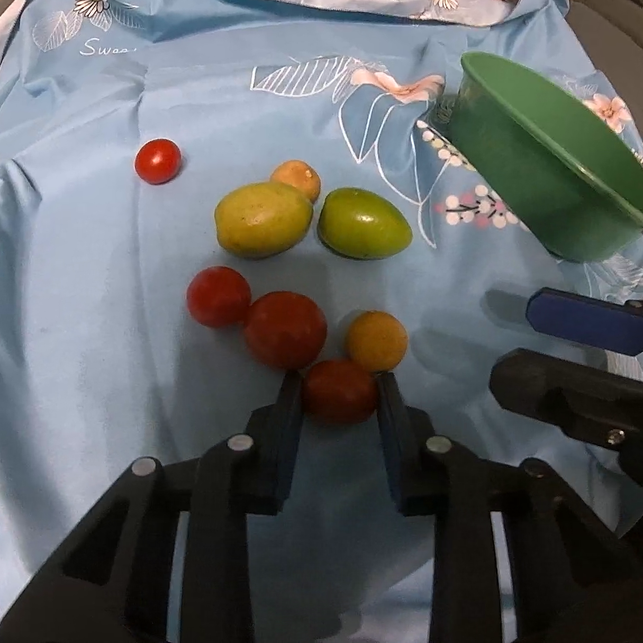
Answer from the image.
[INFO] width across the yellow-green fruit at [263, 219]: 4.4 centimetres
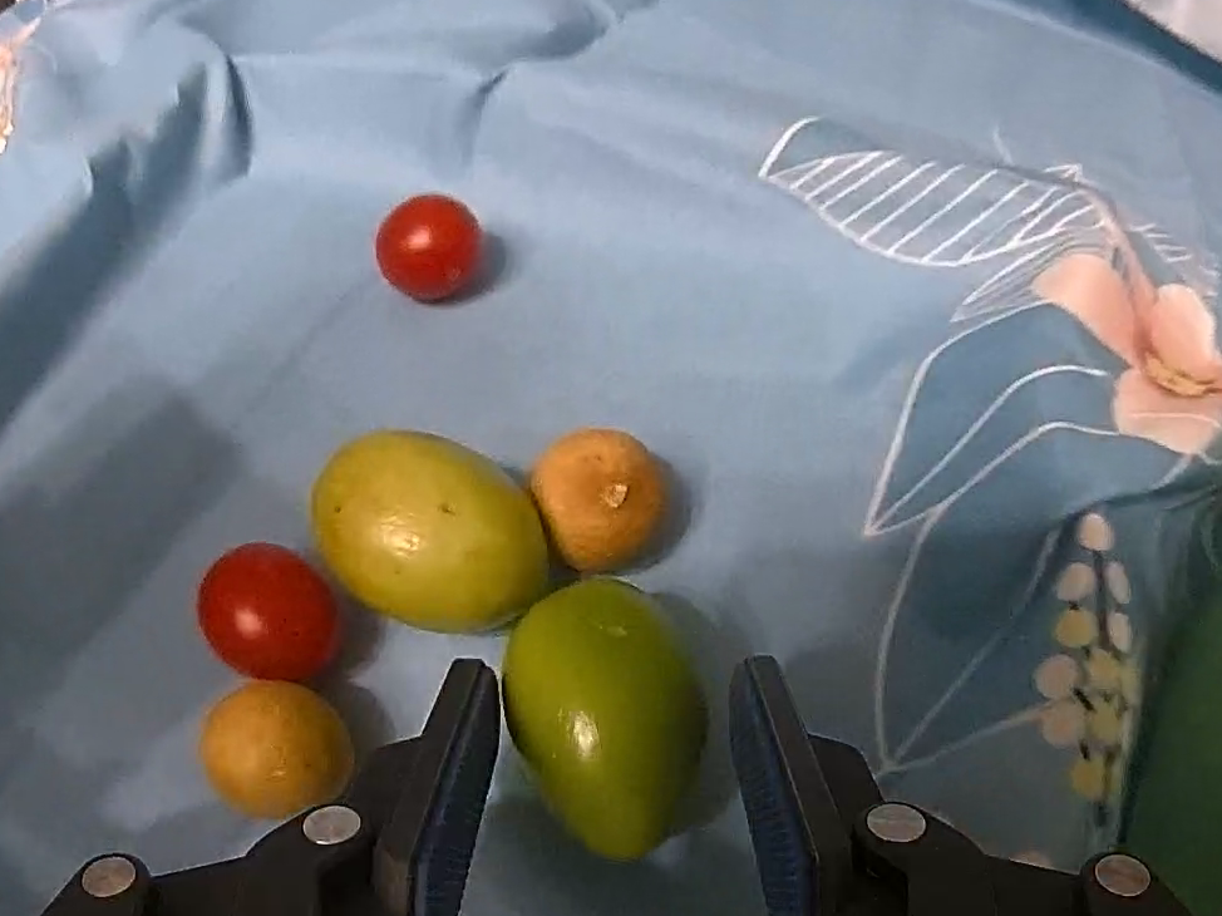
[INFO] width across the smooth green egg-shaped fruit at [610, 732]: 2.9 centimetres
